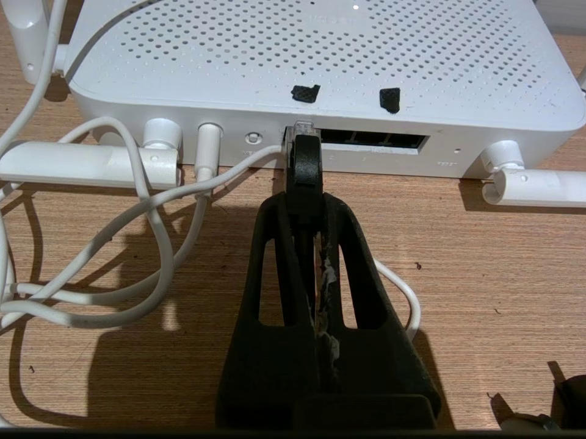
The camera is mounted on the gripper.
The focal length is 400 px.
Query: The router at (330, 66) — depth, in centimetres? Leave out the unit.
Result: 14.6
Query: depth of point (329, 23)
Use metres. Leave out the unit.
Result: 0.157
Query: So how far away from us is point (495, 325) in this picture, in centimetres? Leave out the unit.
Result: 14.4
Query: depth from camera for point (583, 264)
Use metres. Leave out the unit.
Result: 0.162
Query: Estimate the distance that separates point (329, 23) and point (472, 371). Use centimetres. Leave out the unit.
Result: 13.7
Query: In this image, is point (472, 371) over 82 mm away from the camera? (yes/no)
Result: Yes
